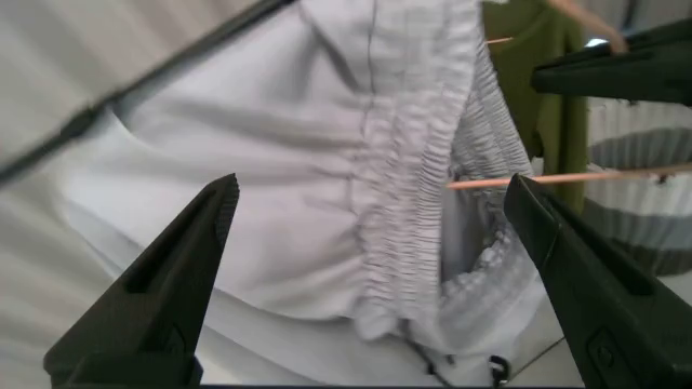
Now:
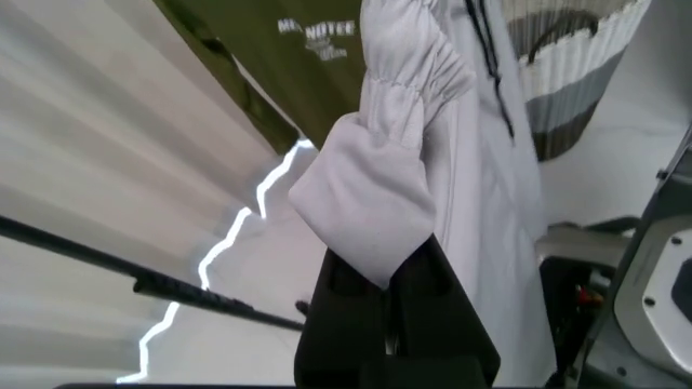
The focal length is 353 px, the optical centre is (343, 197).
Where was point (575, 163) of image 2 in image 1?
[684, 290]
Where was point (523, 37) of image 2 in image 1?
[665, 145]
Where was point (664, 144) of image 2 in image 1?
out of view
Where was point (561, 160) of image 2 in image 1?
[667, 280]
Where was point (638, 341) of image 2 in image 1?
out of view
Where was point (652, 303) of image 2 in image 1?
out of view
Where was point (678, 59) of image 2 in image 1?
out of view
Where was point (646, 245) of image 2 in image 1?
out of view
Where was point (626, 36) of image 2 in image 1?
out of view
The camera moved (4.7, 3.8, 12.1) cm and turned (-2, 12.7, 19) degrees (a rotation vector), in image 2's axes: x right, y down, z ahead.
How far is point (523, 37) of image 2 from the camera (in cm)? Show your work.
In image 1: (665, 145)
Lens distortion: too large to triangulate
Depth by eye ≈ 109.6 cm
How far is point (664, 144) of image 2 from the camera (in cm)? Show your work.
In image 1: out of view, so can't triangulate
Depth by eye ≈ 101.6 cm
